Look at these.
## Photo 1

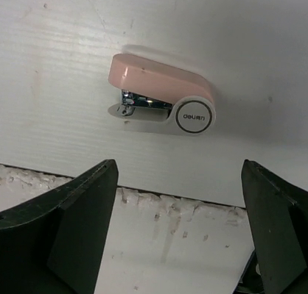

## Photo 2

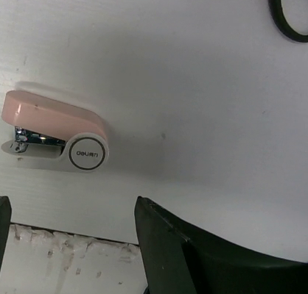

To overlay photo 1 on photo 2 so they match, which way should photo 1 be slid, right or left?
left
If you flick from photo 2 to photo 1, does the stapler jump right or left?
right
